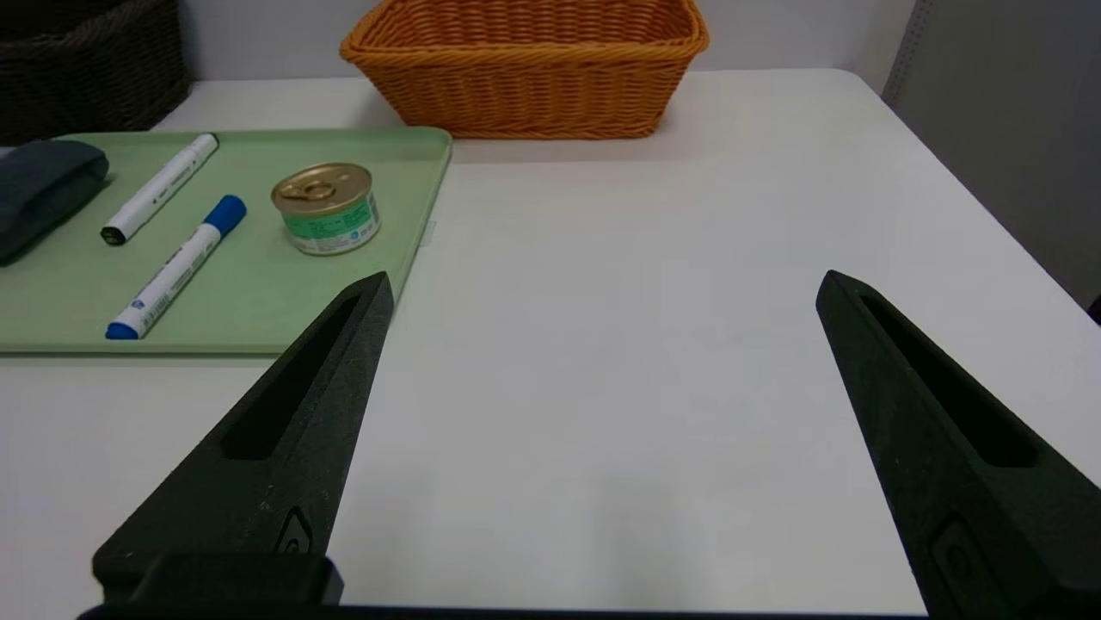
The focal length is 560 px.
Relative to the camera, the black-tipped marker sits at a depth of 17 inches.
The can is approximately 2 inches in width.
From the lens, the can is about 14 inches away.
